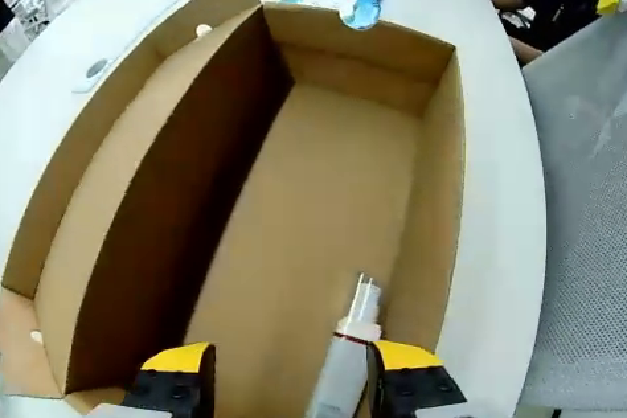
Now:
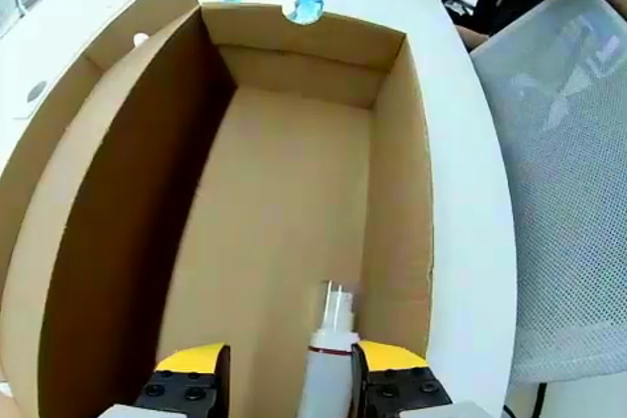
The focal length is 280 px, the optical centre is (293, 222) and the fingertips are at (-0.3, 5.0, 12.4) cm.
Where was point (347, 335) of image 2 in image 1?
[370, 326]
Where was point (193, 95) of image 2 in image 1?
[252, 88]
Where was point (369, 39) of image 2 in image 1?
[421, 49]
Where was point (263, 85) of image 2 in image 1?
[319, 83]
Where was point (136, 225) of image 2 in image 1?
[187, 203]
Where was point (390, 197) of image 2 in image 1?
[426, 202]
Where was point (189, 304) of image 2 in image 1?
[227, 281]
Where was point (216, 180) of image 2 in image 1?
[265, 170]
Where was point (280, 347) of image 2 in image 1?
[307, 328]
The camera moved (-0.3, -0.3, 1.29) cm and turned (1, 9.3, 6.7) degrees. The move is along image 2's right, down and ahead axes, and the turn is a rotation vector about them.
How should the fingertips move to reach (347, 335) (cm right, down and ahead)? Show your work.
In image 1: (370, 326)
Lens distortion: small
With the camera's turn undone = (370, 326) rotated by (-1, -9.3, -6.7) degrees = (335, 321)
Shift in y = 321 − 335 = -14 px
Pixels from centre = 321 − 222 = 99 px
Depth = (focal length × move down − pixels from centre × move ahead) / shift = (280 × (-0.3) − 99 × 1.29) / (-14) = (-84 − 127.71) / (-14) = -211.71 / (-14) = 15.1 cm
Right of the camera ≈ 3.1 cm
Down from the camera ≈ 6.5 cm
Offset = (right, down, depth) − fingertips = (3.1, 6.5, 15.1) − (-0.3, 5.0, 12.4) = (3.4, 1.5, 2.7) cm
If I closed now, would that point be between the fingertips? no
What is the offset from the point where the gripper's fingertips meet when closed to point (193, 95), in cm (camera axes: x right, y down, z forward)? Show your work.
In image 1: (252, 88)
Lens distortion: too large to triangulate
Estimated depth ≈ 18.4 cm
Right of the camera ≈ -7.4 cm
Down from the camera ≈ -9.4 cm
Offset = (right, down, depth) − fingertips = (-7.4, -9.4, 18.4) − (-0.3, 5.0, 12.4) = (-7.1, -14.4, 6.0) cm
If I closed now, would that point be between the fingertips? no
